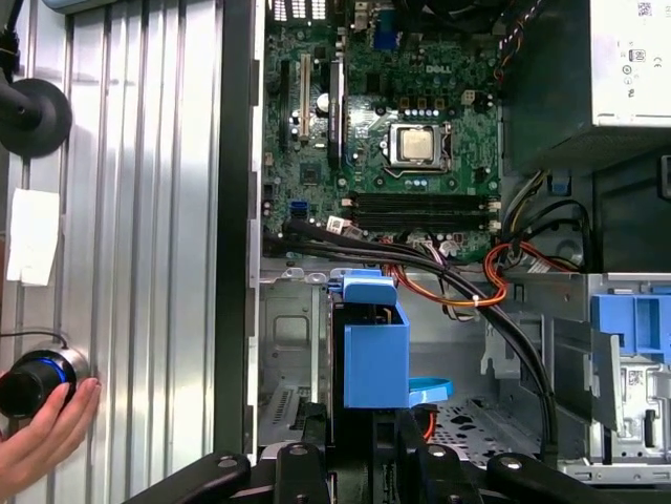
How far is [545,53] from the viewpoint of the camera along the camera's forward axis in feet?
1.17

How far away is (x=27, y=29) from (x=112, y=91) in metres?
0.11

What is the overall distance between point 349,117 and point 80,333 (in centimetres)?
35.9

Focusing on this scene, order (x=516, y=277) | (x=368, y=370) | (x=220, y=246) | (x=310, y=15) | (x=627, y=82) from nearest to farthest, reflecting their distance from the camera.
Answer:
(x=368, y=370), (x=220, y=246), (x=627, y=82), (x=516, y=277), (x=310, y=15)

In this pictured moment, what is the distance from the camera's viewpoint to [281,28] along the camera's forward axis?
16.88 inches

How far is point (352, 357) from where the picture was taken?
0.413ft

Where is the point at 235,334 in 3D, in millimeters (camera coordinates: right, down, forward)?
(-64, 49, 263)

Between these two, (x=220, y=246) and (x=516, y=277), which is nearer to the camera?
(x=220, y=246)

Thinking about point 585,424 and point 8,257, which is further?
point 8,257

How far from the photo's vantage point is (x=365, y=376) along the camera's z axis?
0.411 feet

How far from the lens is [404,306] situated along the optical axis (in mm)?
439

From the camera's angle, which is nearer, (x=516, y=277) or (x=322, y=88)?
(x=516, y=277)

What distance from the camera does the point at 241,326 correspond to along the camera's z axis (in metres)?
0.26

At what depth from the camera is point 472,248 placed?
42.7cm

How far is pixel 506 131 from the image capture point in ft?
1.42

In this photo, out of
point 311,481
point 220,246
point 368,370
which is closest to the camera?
point 311,481

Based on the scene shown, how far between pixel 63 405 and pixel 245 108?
1.123 feet

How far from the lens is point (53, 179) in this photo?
0.43 m

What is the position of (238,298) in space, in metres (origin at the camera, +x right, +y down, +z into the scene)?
(-0.062, 0.026, 0.264)

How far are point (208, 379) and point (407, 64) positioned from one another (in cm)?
38.8

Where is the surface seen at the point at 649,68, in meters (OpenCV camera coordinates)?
(0.224, -0.134, 0.293)

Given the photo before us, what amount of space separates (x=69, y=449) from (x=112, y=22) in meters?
0.44

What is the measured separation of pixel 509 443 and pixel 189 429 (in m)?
0.31
